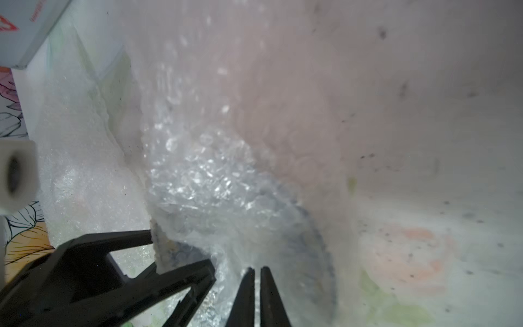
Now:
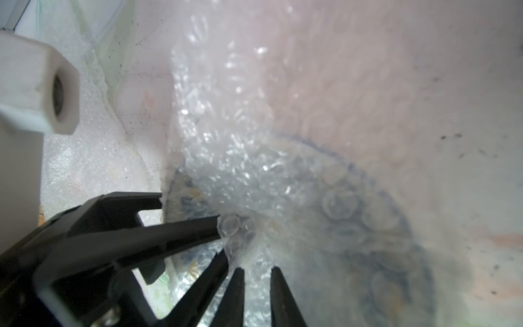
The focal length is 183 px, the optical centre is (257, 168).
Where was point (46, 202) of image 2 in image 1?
[50, 220]
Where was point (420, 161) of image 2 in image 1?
[348, 174]
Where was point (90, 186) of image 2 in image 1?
[92, 203]
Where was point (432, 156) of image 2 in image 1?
[355, 169]
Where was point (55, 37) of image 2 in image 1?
[63, 74]
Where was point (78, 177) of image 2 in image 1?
[81, 195]
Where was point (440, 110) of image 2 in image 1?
[356, 136]
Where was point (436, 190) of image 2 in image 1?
[361, 196]
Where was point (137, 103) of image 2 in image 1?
[134, 130]
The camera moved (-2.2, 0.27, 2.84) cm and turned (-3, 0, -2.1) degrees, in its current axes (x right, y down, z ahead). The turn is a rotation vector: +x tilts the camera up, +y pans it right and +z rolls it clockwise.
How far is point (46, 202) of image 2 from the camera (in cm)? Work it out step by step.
Same point in image 1: (50, 220)
Lens distortion: small
With the camera's turn undone = (50, 220) rotated by (3, 0, 2.1) degrees = (51, 202)
Parallax in x = 51 - 46 = 5 px, too small to triangulate
Depth by eye ~ 41.7 cm
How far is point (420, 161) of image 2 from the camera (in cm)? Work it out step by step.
Same point in image 1: (348, 174)
Lens distortion: small
With the camera's turn undone = (348, 174) rotated by (3, 0, 2.1) degrees = (348, 168)
Parallax in x = 348 - 420 = -72 px
Pixels from centre = 348 - 257 = 91 px
Depth = (focal length * move right - pixels from centre * move ahead) / parallax = (183 * (-2.2) - 91 * 2.84) / (-72) = (-402.6 - 258.44) / (-72) = -661.04 / (-72) = 9.2 cm
